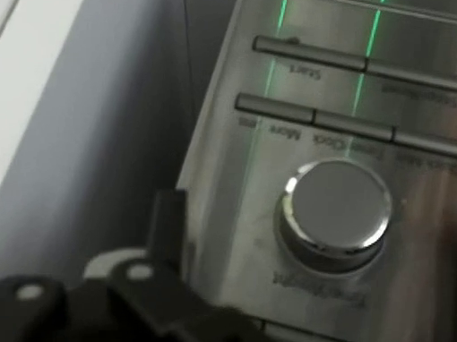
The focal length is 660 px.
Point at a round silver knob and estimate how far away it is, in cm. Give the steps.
Position in the image: (336, 206)
Endpoints: (314, 269), (351, 161)
Apparent size = sqrt((351 - 314)^2 + (269 - 161)^2) = 114 px
Physical size ≈ 3.0 cm
Depth = focal length * physical size / apparent size = 660 * 3.0 / 114 = 17.4 cm
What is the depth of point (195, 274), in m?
0.17
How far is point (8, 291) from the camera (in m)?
0.11
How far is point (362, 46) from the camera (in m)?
0.20
